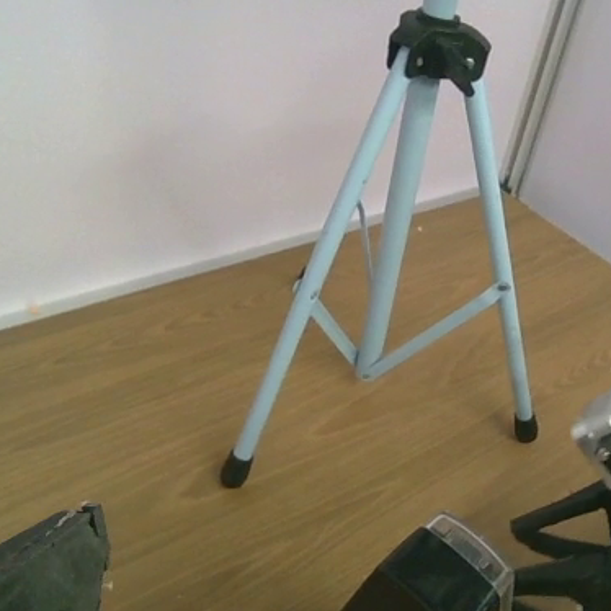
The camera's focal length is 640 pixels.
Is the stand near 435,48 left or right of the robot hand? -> Right, judging by the image.
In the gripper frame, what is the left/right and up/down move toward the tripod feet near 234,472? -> The gripper should go 0.115 m left and 0.218 m down.
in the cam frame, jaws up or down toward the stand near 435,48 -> Go up.
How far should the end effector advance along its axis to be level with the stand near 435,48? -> About 0.304 m, forward only.
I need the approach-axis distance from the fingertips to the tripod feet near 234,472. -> Roughly 0.285 m ahead of the tips.
